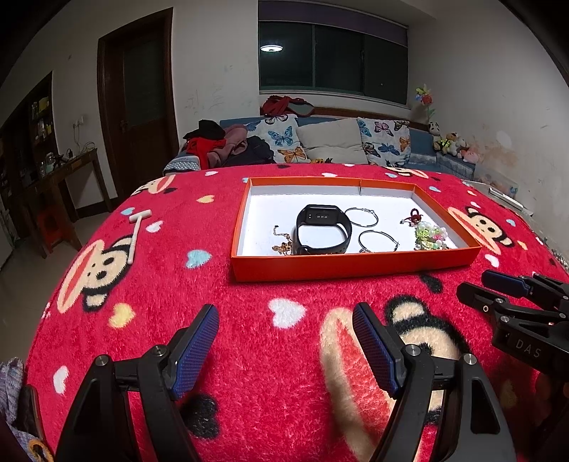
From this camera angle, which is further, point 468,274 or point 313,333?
point 468,274

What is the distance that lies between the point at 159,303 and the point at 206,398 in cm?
10.4

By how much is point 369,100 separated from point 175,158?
2.377 metres

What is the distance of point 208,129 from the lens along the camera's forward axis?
4.320 feet

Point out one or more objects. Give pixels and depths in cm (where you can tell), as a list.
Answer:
- black rubber wristband watch [322,229]: 26.8 cm
- white T-shaped stick [137,231]: 27.1 cm
- white floor [377,241]: 25.0 cm
- blue sofa [420,142]: 181.6 cm
- thin gold chain [283,245]

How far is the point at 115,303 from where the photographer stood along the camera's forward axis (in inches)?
6.74

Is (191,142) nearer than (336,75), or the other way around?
(191,142)

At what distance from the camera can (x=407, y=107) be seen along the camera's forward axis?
7.305 ft

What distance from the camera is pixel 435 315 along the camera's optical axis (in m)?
0.161

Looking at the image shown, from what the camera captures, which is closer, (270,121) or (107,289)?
(107,289)

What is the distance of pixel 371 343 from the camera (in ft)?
0.271

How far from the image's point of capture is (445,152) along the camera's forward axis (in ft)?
5.570

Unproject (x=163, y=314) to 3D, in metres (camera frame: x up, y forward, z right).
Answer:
(-0.060, 0.168, -0.109)

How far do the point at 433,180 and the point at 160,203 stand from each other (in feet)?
2.135

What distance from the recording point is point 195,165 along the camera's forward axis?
114.2 centimetres

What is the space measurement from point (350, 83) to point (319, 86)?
0.430 meters

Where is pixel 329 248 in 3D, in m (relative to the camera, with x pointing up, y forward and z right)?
(-0.001, 0.210, 0.043)

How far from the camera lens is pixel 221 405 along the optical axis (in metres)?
0.111
